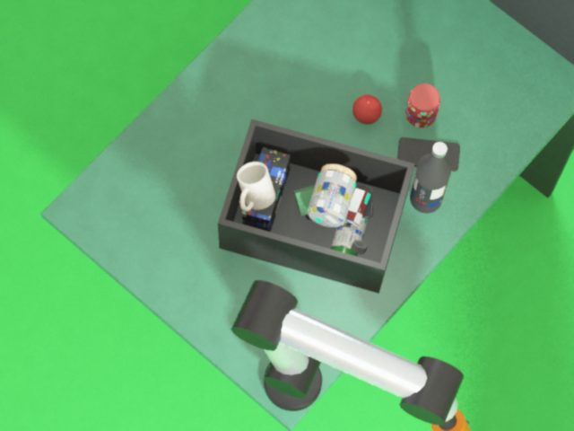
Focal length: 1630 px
real length of the mug at (255, 187)?
1: 20 cm
2: 10 cm
3: 40 cm
4: 78 cm

2

The jar at (422, 105): how wide?
1: 7 cm
2: 11 cm
3: 5 cm
4: 16 cm

1

How far should the jaws open to grab the mug at (255, 187)?
1: 3 cm
2: 7 cm

2

Tell me how far it is between the mug at (255, 187) and the jar at (422, 105).
1: 46 cm
2: 32 cm

1

